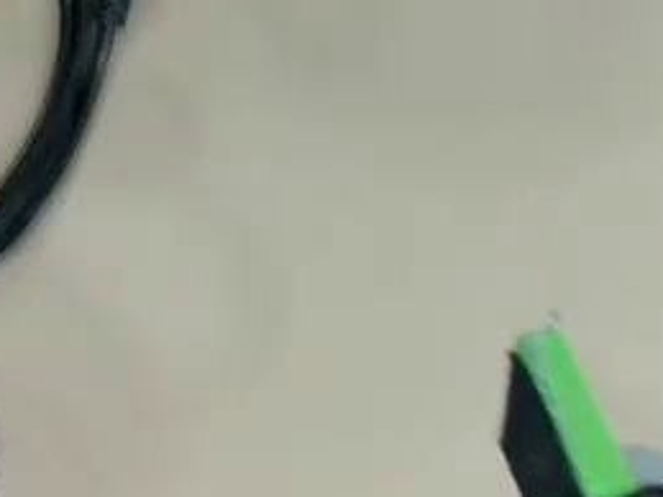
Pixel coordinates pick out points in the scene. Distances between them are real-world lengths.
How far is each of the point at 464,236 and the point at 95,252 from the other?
141 millimetres

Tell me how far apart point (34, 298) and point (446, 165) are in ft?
0.543

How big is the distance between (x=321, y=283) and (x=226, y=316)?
0.038 m

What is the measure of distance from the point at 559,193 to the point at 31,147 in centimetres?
20.3

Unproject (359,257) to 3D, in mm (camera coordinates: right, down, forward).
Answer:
(11, 4, 353)

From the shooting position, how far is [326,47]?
348 mm

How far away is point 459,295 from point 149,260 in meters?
0.119

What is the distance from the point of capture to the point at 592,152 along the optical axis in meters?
0.360

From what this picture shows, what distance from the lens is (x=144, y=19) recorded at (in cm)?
34.0

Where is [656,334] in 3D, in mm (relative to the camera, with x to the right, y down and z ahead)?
(133, 38, 367)

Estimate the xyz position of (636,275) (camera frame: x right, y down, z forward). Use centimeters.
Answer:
(12.3, 1.3, 36.5)

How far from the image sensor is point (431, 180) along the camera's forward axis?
35.4 centimetres

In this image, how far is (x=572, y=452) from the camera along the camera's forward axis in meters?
0.115

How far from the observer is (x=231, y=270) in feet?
1.144

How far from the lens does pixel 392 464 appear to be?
0.359 meters

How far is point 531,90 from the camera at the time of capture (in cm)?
35.6

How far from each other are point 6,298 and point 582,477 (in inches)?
10.93

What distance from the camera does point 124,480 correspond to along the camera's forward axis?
1.145 ft
